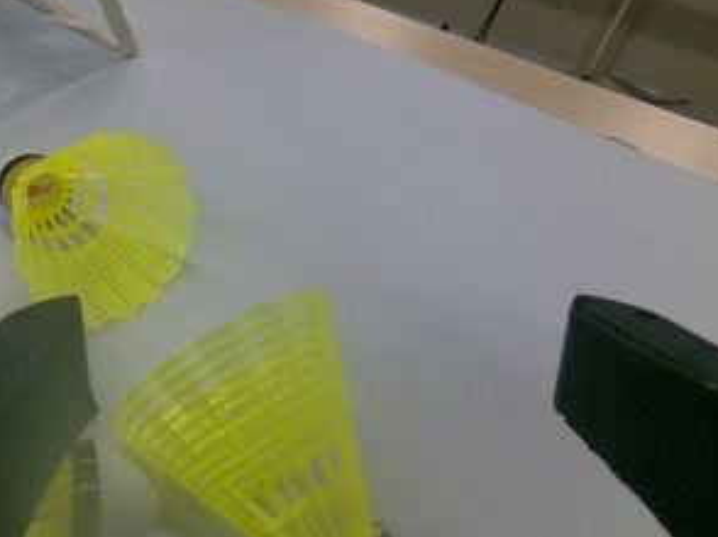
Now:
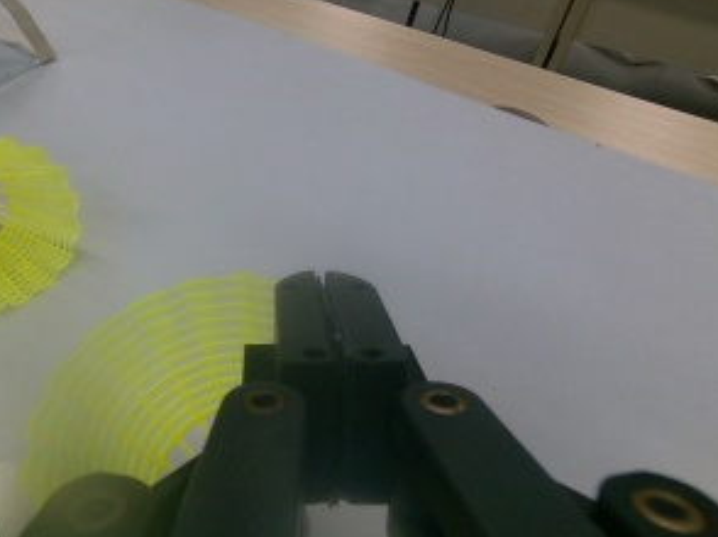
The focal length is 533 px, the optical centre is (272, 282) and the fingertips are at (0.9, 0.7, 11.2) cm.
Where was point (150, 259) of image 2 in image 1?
[261, 276]
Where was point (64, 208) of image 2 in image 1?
[175, 214]
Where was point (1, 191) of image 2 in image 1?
[103, 190]
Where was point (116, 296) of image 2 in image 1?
[228, 315]
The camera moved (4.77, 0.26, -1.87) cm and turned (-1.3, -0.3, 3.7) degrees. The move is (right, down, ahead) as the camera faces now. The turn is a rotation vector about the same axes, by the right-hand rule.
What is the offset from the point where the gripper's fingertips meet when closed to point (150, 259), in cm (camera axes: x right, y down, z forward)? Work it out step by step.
Match in image 1: (261, 276)
Lens distortion: small
Corrected for the turn = (261, 276) rotated by (1.3, 0.3, -3.7) degrees = (263, 265)
Parallax in x = 263 − 150 = 113 px
Pixels from centre = 263 − 272 = -9 px
Depth = (focal length × move right − pixels from centre × move ahead) / parallax = (533 × 4.77 − (-9) × (-1.87)) / 113 = (2542.41 − 16.83) / 113 = 2525.58 / 113 = 22.4 cm
Right of the camera = (x − centre x) × depth / focal length = (150 − 272) × 22.4 / 533 = -5.1 cm
Down from the camera = (y − centre y) × depth / focal length = (259 − 282) × 22.4 / 533 = -1.0 cm
From the fingertips = (right, down, depth) − fingertips = (-5.1, -1.0, 22.4) − (0.9, 0.7, 11.2) = (-6.0, -1.7, 11.2) cm
Between the fingers? no
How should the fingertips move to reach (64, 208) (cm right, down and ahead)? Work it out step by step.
Match in image 1: (175, 214)
Lens distortion: small
Corrected for the turn = (175, 214) rotated by (1.3, 0.3, -3.7) degrees = (173, 208)
Parallax in x = 173 − 64 = 109 px
Pixels from centre = 173 − 272 = -99 px
Depth = (focal length × move right − pixels from centre × move ahead) / parallax = (533 × 4.77 − (-99) × (-1.87)) / 109 = (2542.41 − 185.13) / 109 = 2357.28 / 109 = 21.6 cm
Right of the camera = (x − centre x) × depth / focal length = (64 − 272) × 21.6 / 533 = -8.4 cm
Down from the camera = (y − centre y) × depth / focal length = (208 − 282) × 21.6 / 533 = -3.0 cm
From the fingertips = (right, down, depth) − fingertips = (-8.4, -3.0, 21.6) − (0.9, 0.7, 11.2) = (-9.3, -3.7, 10.4) cm
Between the fingers? no
